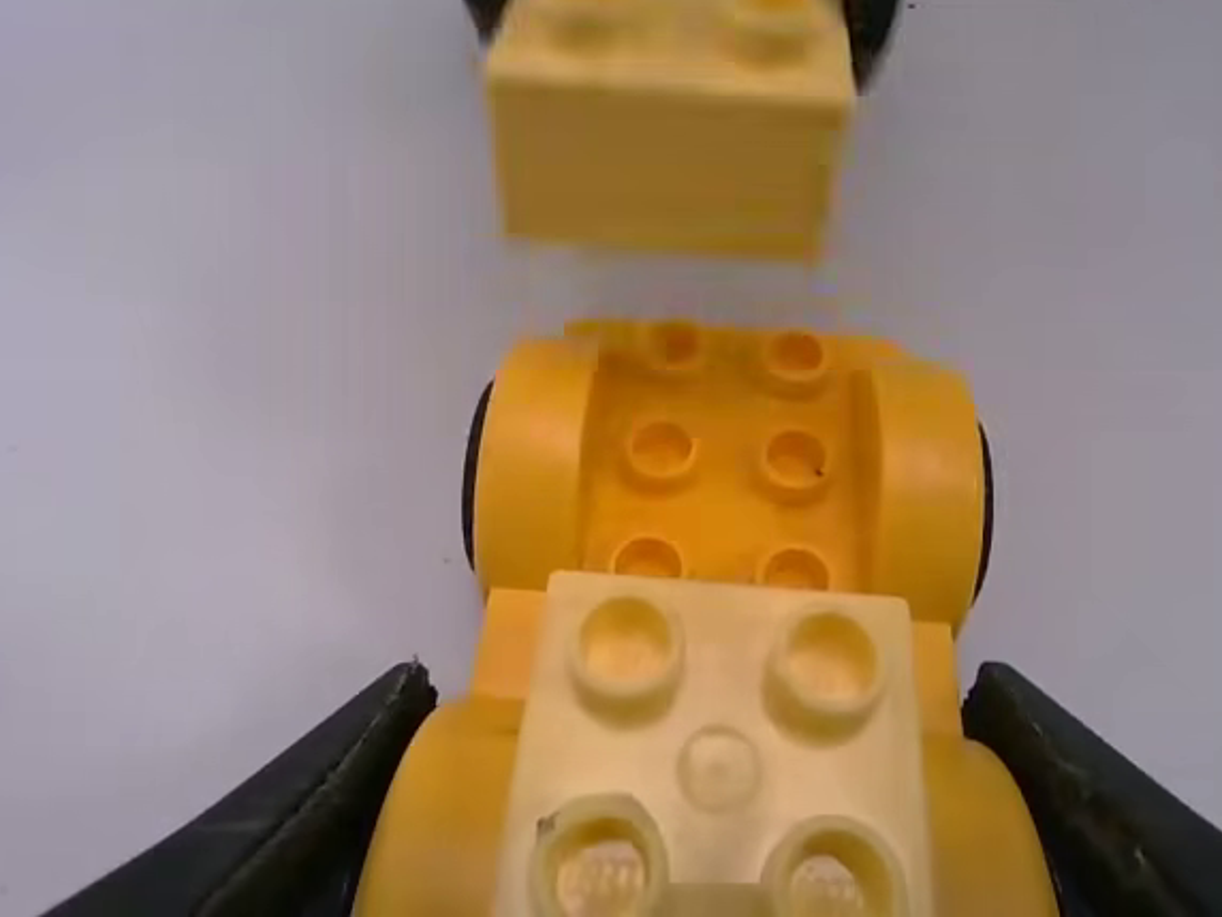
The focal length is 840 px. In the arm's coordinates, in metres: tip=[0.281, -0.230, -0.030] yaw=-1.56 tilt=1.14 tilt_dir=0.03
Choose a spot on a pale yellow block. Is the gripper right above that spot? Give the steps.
Pale yellow block: at (721, 715)
Where the gripper would land: (689, 715)
Gap right in the picture ≈ 0.004 m
Gap up in the picture ≈ -0.010 m
Picture right, in the arm's axes = (cos(yaw), sin(yaw)) = (cos(-1.56), sin(-1.56)) = (0.011, -1.000)
Picture up, in the arm's axes = (-sin(yaw), cos(yaw)) = (1.000, 0.011)
Move = gap right * picture right + gap up * picture up = 0.004 * (0.011, -1.000) + (-0.010) * (1.000, 0.011) = (-0.010, -0.004) m
Goal = tip + move = (0.281, -0.230) + (-0.010, -0.004) = (0.271, -0.234) m
Length of the move = sqrt((-0.010)^2 + (-0.004)^2) = 0.011 m
Lined up (within 0.02 m)? 0.011 < 0.02, so yes
